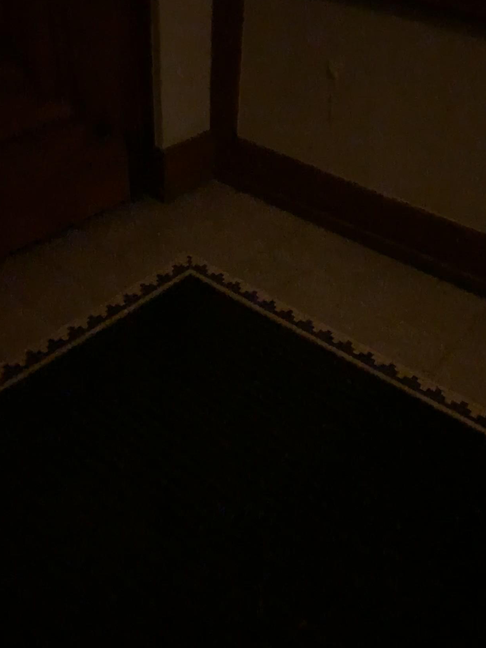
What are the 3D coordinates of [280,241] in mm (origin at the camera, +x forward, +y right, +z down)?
(2483, 148, -330)

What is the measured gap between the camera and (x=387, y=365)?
197 cm

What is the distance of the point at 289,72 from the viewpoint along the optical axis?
7.81 feet

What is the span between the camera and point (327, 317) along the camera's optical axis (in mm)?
2143

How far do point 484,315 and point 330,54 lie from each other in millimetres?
1077

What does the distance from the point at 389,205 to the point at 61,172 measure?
1.23 m

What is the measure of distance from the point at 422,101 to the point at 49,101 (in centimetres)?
126

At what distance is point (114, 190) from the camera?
2.53 m

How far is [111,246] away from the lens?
238 cm

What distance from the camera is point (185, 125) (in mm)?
2592

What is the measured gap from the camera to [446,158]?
2153 mm

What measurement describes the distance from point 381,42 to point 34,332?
1.49m

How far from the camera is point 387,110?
2.20 metres

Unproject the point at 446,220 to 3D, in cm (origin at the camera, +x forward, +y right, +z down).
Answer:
(226, 74, -38)

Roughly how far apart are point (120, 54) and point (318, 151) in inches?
32.6

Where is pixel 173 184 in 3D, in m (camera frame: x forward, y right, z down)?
(2.67, -0.30, -0.59)

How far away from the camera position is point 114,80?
2.32 m

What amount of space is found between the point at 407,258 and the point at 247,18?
110 cm
